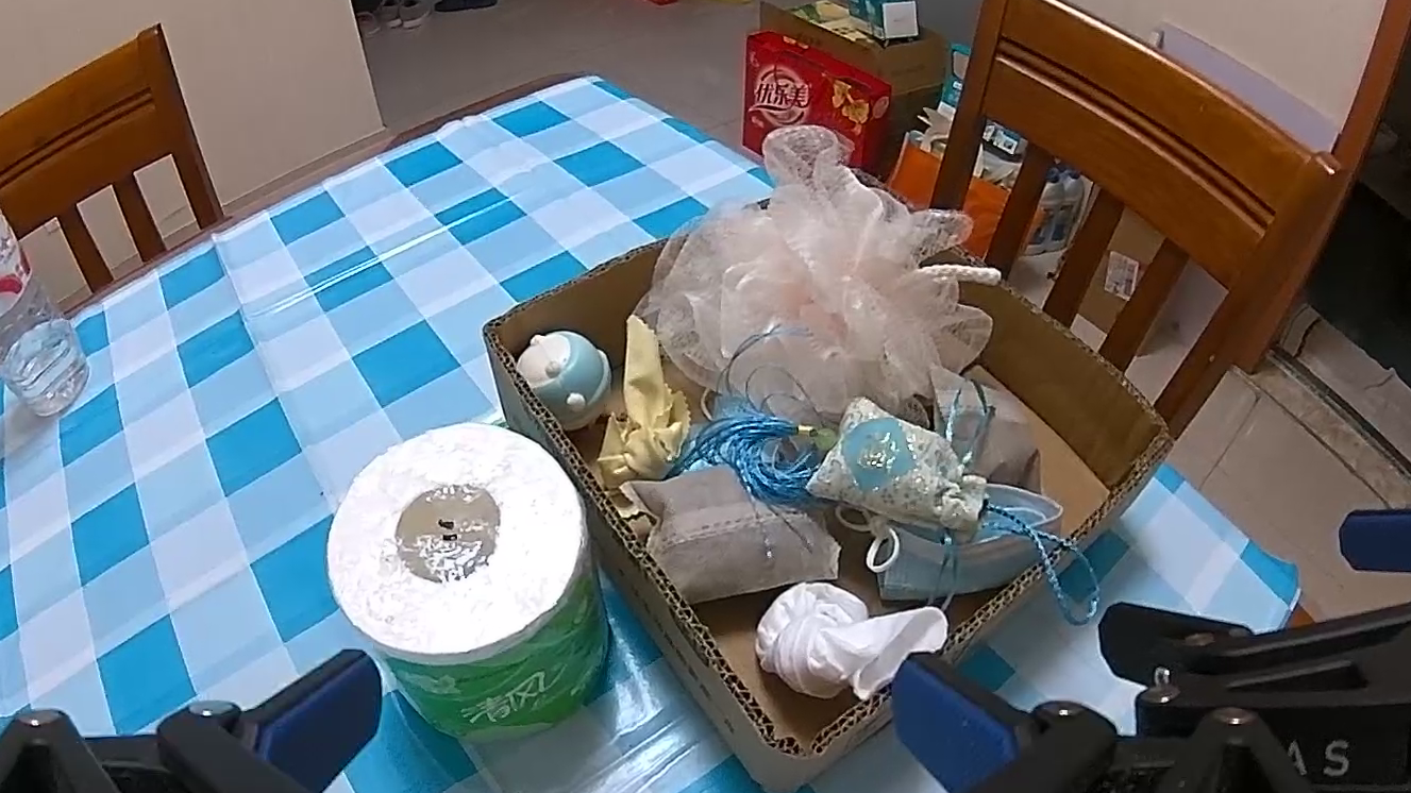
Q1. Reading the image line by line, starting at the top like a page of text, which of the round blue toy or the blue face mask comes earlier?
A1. the round blue toy

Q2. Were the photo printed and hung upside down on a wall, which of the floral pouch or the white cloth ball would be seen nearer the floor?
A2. the floral pouch

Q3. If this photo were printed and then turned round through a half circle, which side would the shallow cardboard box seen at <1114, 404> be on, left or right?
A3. left

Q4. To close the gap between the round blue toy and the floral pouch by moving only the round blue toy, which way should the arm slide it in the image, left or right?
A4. right

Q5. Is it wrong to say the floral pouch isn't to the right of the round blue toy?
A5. yes

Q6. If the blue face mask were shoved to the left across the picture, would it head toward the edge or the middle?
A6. the middle

